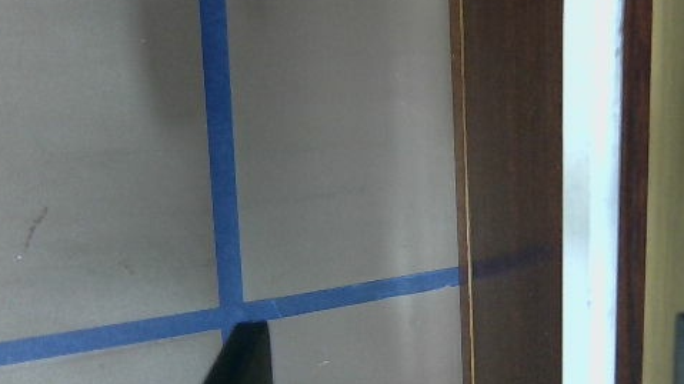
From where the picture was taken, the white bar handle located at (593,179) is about 148 millimetres away.
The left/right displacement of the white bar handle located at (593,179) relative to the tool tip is 27 millimetres right.
